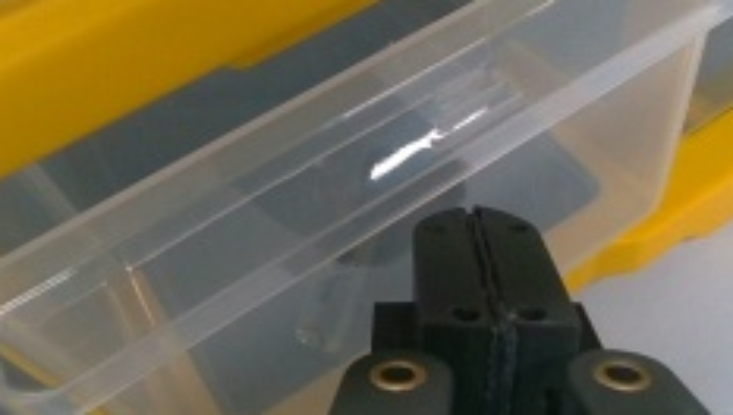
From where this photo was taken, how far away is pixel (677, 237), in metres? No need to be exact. about 0.16 metres
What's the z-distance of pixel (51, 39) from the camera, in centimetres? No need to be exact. about 7 centimetres
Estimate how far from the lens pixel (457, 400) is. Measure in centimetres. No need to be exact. about 8 centimetres
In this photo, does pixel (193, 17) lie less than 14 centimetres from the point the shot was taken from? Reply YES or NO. YES
